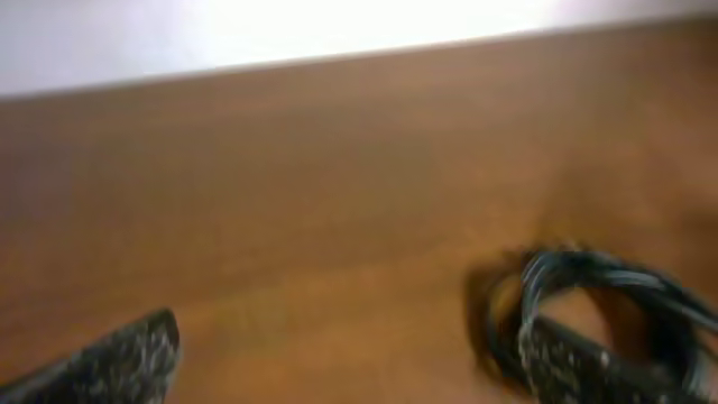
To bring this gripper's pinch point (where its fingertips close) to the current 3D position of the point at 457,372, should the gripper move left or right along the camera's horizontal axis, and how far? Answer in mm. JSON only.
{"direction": "right", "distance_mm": 67}

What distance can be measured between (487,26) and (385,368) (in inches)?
25.17

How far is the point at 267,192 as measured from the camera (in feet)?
1.23

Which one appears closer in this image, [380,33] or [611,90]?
[611,90]

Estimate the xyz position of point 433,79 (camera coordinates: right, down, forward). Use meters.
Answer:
(0.113, -0.189, 0.557)

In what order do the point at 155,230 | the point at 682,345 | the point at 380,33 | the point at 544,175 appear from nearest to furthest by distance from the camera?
the point at 682,345, the point at 155,230, the point at 544,175, the point at 380,33

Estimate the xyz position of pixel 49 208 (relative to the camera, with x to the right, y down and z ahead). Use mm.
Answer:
(-306, 5, 356)

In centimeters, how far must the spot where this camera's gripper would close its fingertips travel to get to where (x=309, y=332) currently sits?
18.5

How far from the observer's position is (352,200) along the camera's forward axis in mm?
365

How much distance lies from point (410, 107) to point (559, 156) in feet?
0.64

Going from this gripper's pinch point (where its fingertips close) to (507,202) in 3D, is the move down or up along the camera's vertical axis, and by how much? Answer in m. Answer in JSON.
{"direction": "up", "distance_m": 0.034}

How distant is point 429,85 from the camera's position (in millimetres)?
542

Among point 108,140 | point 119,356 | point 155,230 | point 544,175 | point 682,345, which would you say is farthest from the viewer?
point 108,140

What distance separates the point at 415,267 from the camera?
308 mm

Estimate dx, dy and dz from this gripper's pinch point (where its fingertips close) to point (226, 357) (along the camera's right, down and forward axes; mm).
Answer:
(-92, 74, 158)

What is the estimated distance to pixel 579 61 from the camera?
60.9 centimetres

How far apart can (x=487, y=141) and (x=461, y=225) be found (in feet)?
0.48

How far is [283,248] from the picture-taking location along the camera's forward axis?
1.054 ft

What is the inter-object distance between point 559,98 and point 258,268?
1.551ft

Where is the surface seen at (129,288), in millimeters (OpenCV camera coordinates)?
(-186, 70, 292)

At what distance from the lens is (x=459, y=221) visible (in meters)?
0.34

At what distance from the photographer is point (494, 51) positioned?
2.084ft

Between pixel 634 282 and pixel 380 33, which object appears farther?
pixel 380 33

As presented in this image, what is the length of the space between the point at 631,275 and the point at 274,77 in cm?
50.6

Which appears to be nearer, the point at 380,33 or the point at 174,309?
the point at 174,309

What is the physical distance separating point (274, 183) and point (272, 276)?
0.383ft

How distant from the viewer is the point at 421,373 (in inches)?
9.67
